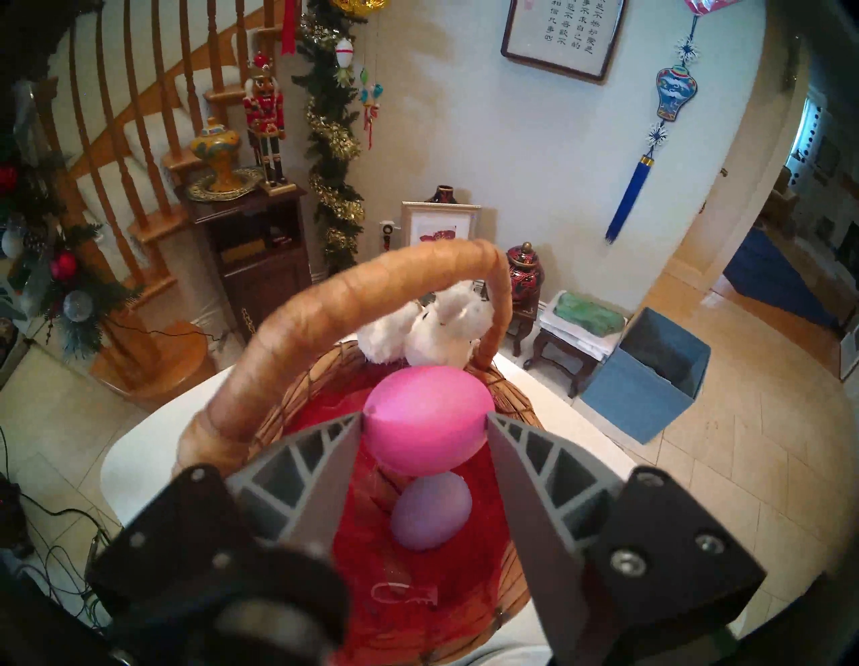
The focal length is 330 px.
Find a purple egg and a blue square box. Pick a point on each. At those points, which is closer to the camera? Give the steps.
Purple egg: pixel (429, 517), depth ≈ 17.9 cm
Blue square box: pixel (646, 377), depth ≈ 108.0 cm
Compare the depths: 17.9 < 108.0
Answer: purple egg
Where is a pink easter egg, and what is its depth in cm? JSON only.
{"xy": [427, 418], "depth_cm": 10.8}
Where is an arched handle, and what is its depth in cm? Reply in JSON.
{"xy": [324, 302], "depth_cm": 6.9}
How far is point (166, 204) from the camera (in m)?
1.02
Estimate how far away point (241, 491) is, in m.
0.07
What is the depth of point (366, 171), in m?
1.40
